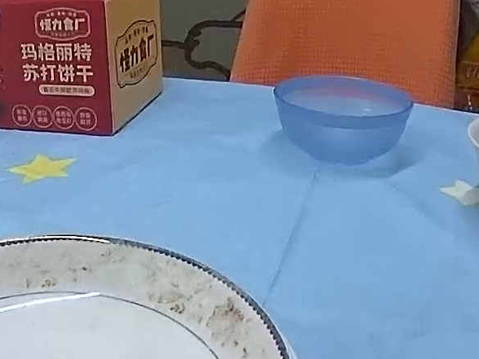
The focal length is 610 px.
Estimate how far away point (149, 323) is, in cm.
20.8
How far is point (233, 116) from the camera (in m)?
0.50
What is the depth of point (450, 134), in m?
0.46
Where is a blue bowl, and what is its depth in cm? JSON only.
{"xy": [340, 120], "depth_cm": 37.8}
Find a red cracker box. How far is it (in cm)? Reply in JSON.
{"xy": [37, 32], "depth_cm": 45.2}
